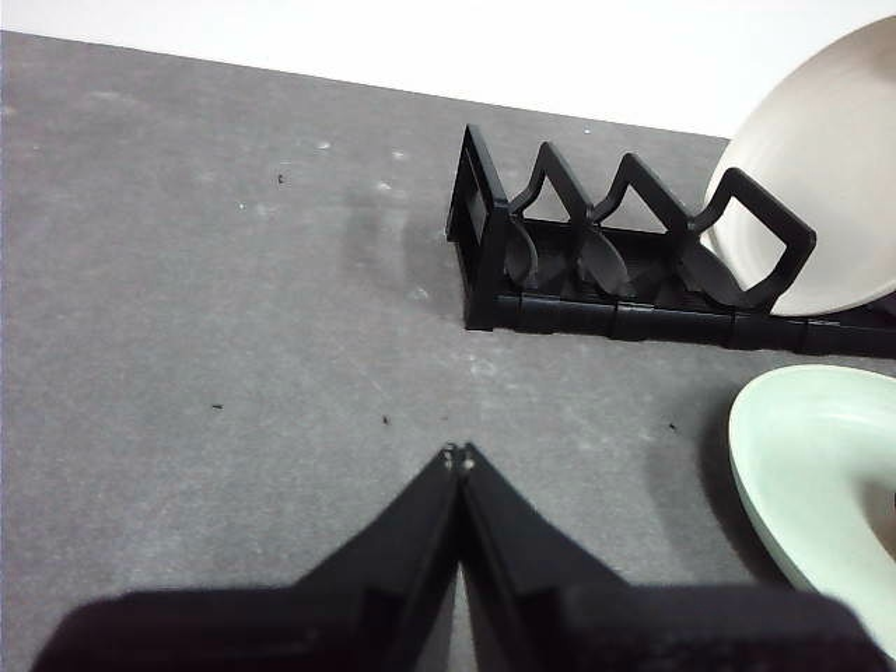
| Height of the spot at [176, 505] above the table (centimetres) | 0.0 |
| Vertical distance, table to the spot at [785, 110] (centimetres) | 11.0 |
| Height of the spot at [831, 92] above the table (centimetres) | 12.9 |
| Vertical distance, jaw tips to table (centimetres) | 10.7 |
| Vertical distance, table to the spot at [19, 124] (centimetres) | 0.0 |
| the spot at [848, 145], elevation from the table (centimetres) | 10.7 |
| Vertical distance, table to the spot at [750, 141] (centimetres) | 8.5 |
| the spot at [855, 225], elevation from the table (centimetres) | 7.6 |
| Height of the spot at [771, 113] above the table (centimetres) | 10.5 |
